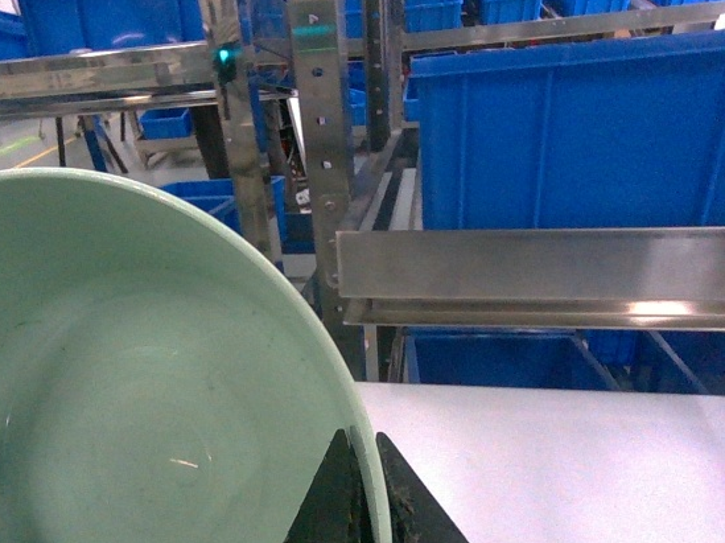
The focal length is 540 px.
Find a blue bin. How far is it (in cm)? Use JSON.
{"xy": [567, 136], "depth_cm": 46.0}
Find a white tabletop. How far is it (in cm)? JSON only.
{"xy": [567, 501], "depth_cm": 47.1}
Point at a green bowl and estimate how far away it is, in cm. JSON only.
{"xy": [104, 422], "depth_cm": 13.0}
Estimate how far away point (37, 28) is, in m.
0.981
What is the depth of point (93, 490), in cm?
13.1
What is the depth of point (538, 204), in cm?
49.0
